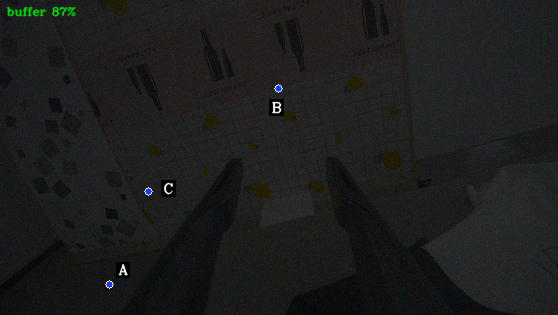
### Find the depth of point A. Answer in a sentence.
I'd say 100.2cm.

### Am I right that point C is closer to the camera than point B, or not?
No

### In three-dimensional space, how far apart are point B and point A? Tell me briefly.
~122.7cm

